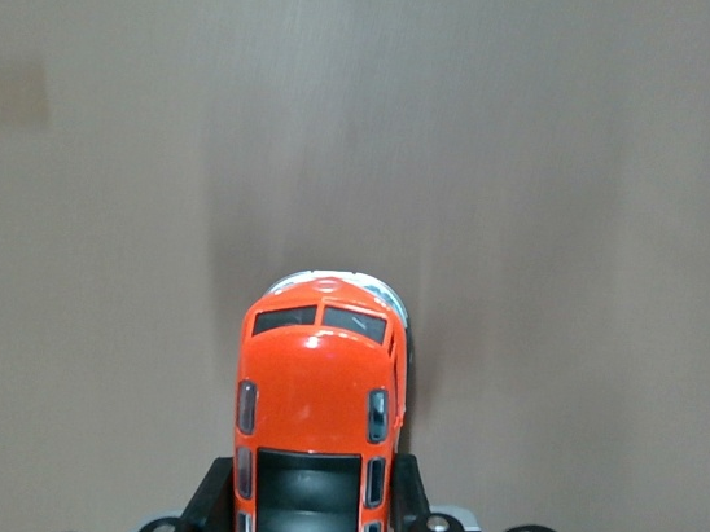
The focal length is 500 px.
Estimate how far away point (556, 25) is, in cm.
15.7
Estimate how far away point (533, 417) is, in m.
0.171
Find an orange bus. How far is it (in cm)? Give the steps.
Pixel: (324, 361)
Edges: (234, 432), (397, 439)
Apparent span = √((397 − 234)² + (439 − 432)²) = 163 px
Actual span ≈ 4.3 cm
Depth = focal length × actual span ÷ apparent span = 500 × 4.3 ÷ 163 = 13.2 cm
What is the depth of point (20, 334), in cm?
18.3
